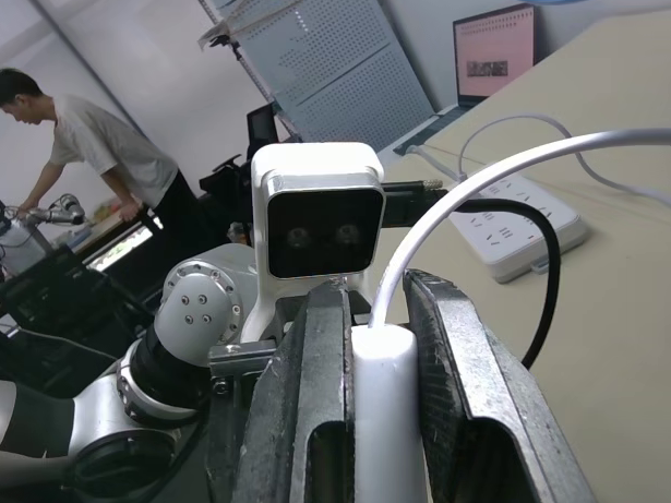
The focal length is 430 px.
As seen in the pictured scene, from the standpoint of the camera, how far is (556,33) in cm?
85.0

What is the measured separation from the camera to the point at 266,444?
0.060 meters

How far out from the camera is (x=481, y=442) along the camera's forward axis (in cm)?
6.2

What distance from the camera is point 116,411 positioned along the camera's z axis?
0.286 metres

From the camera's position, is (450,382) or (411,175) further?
(411,175)

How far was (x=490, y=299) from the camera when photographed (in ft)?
1.233

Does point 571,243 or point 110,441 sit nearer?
point 110,441

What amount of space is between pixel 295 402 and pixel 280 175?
0.093 m

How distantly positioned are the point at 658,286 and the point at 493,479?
0.312m

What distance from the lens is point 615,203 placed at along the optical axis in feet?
1.255

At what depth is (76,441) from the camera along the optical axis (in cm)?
27.7

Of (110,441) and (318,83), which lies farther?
(318,83)

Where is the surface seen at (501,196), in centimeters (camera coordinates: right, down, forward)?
(16.7, -5.5, 43.4)

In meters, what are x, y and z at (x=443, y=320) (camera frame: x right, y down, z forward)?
(0.018, 0.011, 0.071)

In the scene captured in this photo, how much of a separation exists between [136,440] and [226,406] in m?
0.174

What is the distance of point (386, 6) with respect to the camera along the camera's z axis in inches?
55.02

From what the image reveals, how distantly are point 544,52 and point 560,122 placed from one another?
1.507ft
